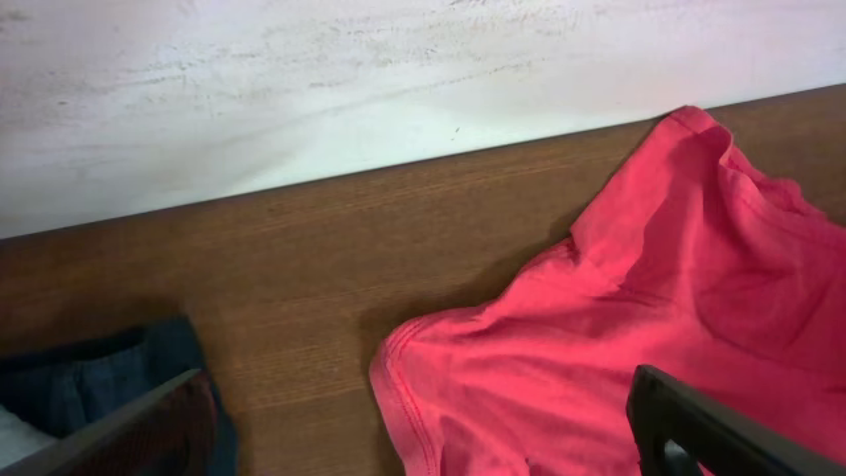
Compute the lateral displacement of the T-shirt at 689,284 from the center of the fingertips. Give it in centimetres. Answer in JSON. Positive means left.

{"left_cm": -18.0}

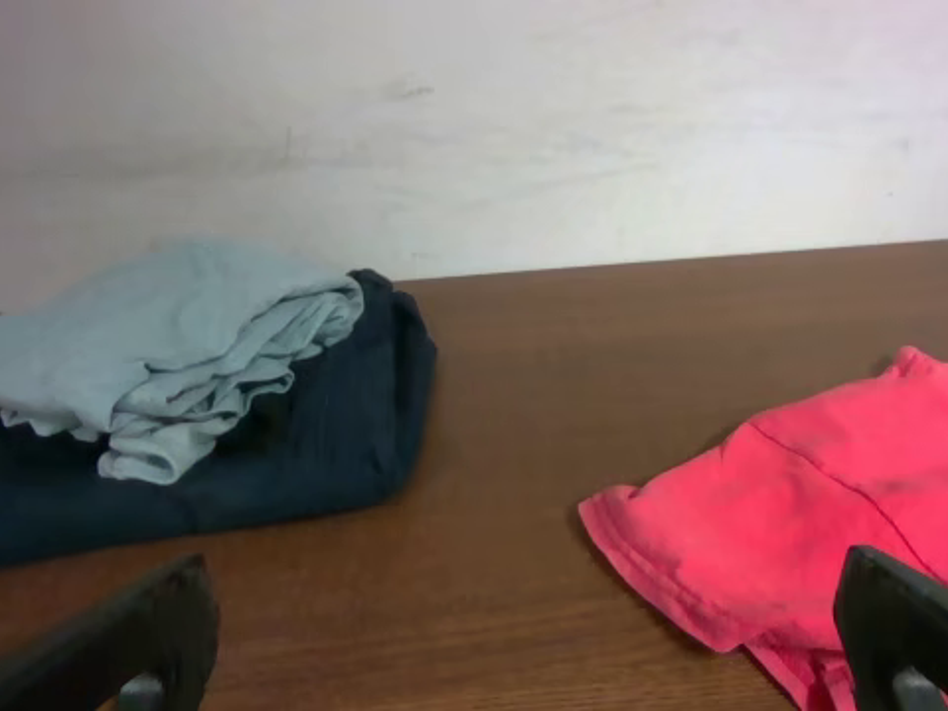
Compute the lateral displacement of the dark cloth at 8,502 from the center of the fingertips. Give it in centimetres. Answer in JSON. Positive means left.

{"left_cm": 25.6}

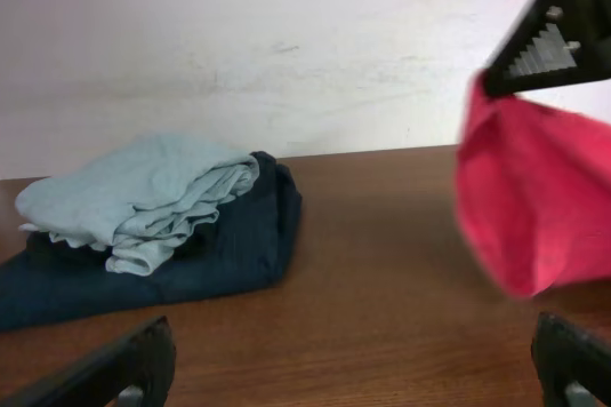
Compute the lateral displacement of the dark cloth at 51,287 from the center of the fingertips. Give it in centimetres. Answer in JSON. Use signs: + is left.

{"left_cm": 25.8}

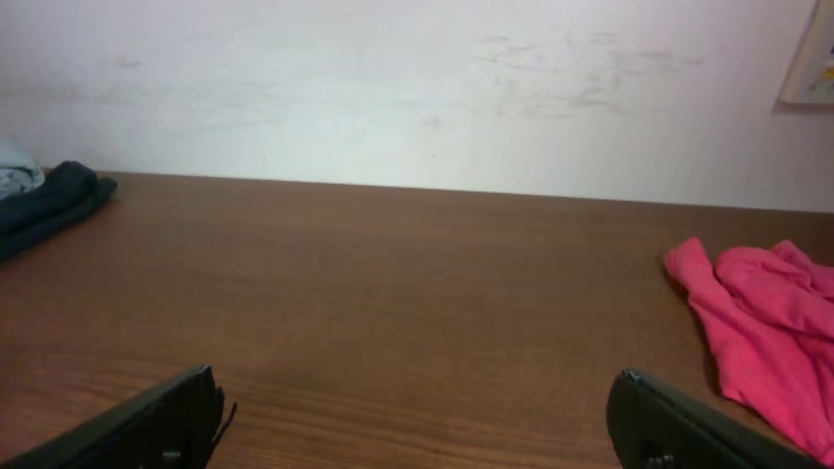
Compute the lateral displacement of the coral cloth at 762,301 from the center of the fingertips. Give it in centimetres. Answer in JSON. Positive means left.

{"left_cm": -30.1}

